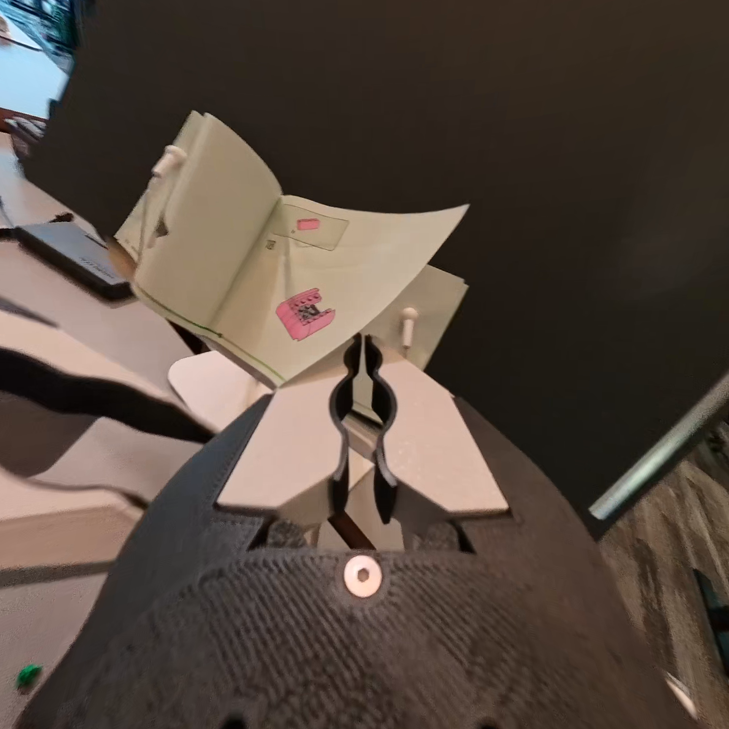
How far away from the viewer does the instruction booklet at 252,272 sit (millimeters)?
around 193 millimeters
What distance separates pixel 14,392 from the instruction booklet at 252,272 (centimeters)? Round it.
around 13 centimeters
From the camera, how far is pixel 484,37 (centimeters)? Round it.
around 16 centimeters
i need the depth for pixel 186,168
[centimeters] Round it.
around 16 centimeters
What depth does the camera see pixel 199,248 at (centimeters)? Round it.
around 17 centimeters
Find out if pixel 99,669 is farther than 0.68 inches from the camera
yes
